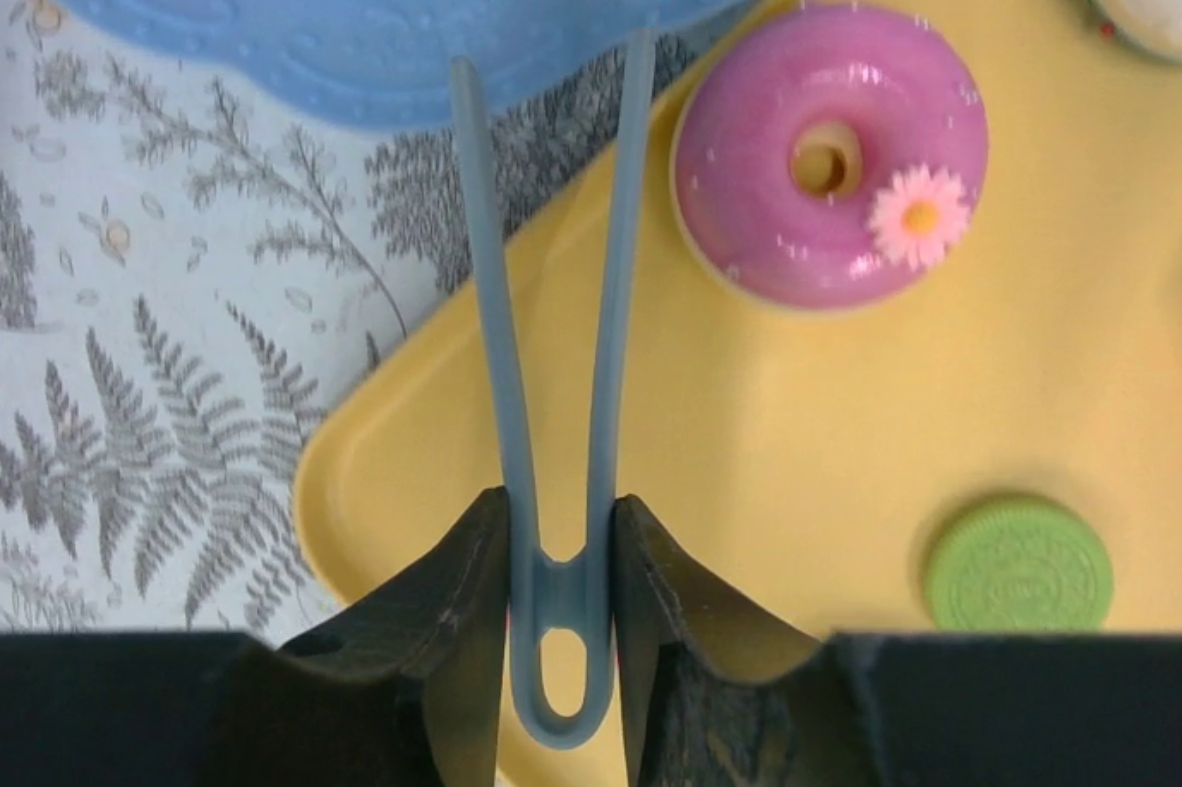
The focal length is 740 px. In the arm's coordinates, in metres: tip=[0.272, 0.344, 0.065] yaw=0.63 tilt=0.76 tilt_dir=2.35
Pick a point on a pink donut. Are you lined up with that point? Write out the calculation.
Pink donut: at (829, 153)
Spot straight below the gripper: (593, 462)
Offset right in the picture ≈ 0.059 m
Offset up in the picture ≈ 0.079 m
Picture right, in the arm's axes = (cos(yaw), sin(yaw)) = (cos(0.63), sin(0.63)) = (0.808, 0.589)
Picture up, in the arm's axes = (-sin(yaw), cos(yaw)) = (-0.589, 0.808)
Move = offset right · picture right + offset up · picture up = 0.059 · (0.808, 0.589) + 0.079 · (-0.589, 0.808) = (0.001, 0.099) m
Target = tip + move = (0.272, 0.344) + (0.001, 0.099) = (0.273, 0.443) m
Length of the move = √(0.001² + 0.099²) = 0.099 m
Lined up (within 0.02 m)? 0.099 ≥ 0.02, so no
